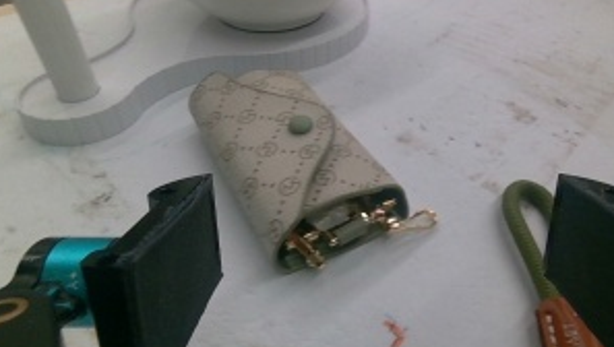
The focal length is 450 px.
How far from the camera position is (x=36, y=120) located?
0.23m

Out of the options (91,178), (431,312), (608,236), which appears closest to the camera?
(608,236)

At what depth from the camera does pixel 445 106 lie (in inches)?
10.05

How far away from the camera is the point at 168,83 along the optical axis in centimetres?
26.4

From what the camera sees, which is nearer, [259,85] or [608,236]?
[608,236]

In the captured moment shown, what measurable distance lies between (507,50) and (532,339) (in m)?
0.22

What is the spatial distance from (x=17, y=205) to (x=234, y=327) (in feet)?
0.38

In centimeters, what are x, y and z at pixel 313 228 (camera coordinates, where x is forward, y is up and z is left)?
(17.2, -2.1, -0.3)

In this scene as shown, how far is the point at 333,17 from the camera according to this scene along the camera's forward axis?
313mm

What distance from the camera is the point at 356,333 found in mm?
152

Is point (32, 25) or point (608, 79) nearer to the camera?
point (32, 25)

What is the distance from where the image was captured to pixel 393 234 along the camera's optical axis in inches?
7.26

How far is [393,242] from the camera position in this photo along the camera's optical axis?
181mm

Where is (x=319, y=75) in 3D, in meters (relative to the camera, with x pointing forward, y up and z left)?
(0.282, 0.061, -0.008)

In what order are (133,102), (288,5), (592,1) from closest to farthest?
(133,102) < (288,5) < (592,1)

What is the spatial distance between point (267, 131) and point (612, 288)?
5.48 inches

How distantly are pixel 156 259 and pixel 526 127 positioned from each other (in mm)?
223

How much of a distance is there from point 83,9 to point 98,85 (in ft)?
0.47

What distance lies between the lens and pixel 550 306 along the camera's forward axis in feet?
0.47

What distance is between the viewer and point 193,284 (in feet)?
0.30

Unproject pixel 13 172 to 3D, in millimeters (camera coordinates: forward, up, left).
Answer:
(218, 0, 135)

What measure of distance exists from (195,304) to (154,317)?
17mm

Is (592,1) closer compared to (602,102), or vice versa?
(602,102)
